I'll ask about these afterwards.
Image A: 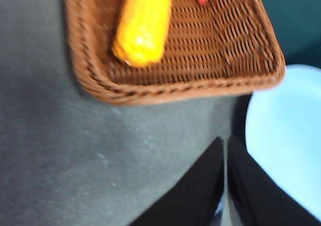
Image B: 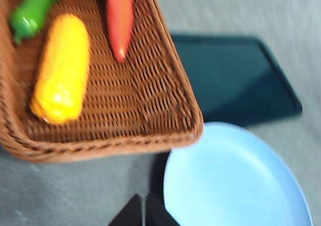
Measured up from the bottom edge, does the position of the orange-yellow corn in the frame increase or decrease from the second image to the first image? increase
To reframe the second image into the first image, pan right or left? left
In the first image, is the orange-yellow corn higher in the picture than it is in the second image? yes
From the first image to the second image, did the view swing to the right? yes
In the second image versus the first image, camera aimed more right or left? right
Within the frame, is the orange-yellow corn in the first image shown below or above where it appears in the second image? above
